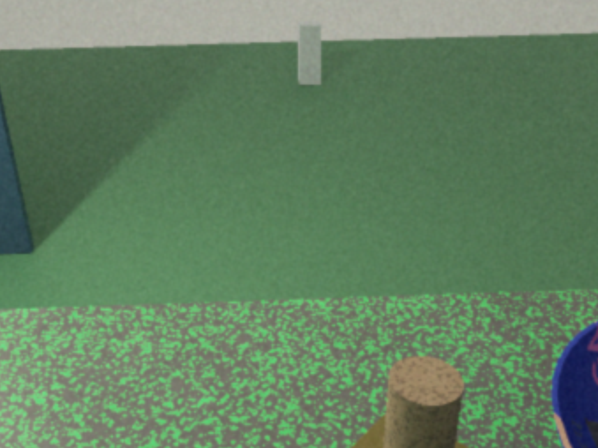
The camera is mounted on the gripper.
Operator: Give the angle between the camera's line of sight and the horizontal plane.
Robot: roughly 28°
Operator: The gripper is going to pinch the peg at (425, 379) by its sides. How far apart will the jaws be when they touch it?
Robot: roughly 3 cm
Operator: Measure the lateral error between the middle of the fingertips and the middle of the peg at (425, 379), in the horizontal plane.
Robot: roughly 15 cm
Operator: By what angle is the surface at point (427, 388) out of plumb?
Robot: roughly 90°
